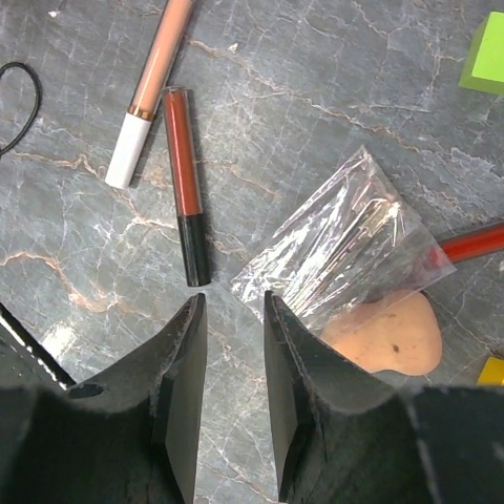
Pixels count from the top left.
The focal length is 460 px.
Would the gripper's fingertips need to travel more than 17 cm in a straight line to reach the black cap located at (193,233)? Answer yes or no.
no
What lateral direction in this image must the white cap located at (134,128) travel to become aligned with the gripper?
right
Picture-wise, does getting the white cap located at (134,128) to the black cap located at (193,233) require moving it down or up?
down
